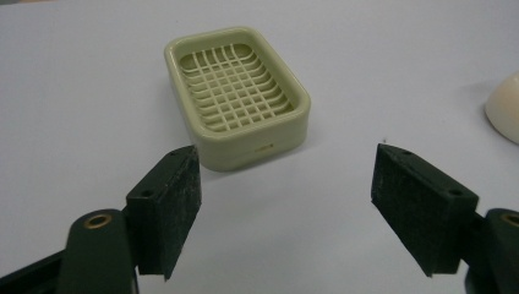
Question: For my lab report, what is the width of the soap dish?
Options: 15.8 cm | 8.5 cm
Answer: 8.5 cm

